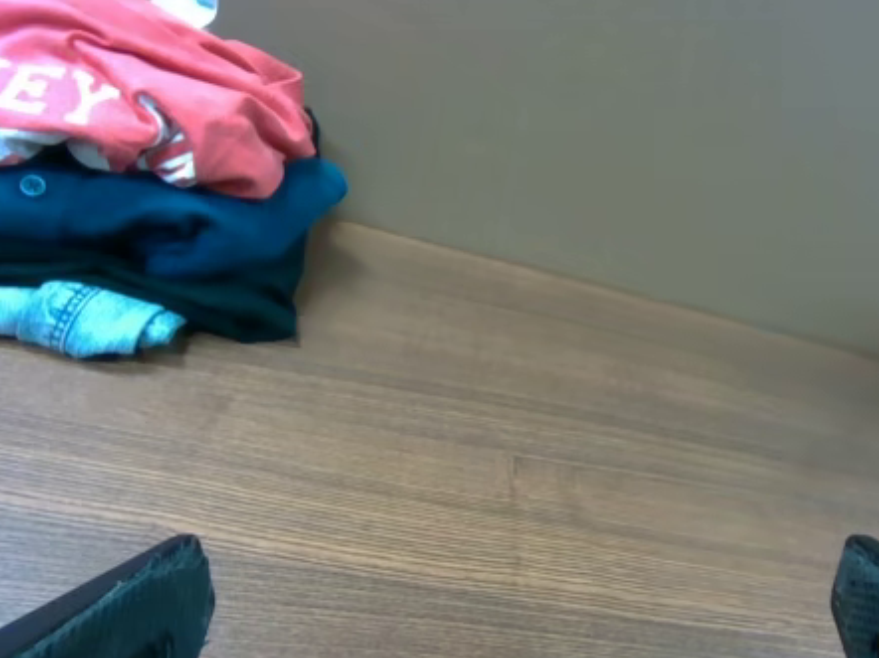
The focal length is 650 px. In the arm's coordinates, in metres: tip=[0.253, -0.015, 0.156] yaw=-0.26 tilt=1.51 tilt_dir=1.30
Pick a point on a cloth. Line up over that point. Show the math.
Cloth: pixel (38, 62)
Spot straight below the gripper: below the image
Gap right in the image ≈ -0.265 m
Gap up in the image ≈ 0.306 m
Image right, in the arm's axes = (cos(yaw), sin(yaw)) = (cos(-0.26), sin(-0.26)) = (0.966, -0.257)
Image up, in the arm's axes = (-sin(yaw), cos(yaw)) = (0.257, 0.966)
Move = gap right × image right + gap up × image up = -0.265 × (0.966, -0.257) + 0.306 × (0.257, 0.966) = (-0.177, 0.364) m
Goal = tip + move = (0.253, -0.015) + (-0.177, 0.364) = (0.076, 0.349) m
Length of the move = √((-0.177)² + 0.364²) = 0.405 m
Lined up to begin with (within 0.02 m)? 0.405 ≥ 0.02, so no
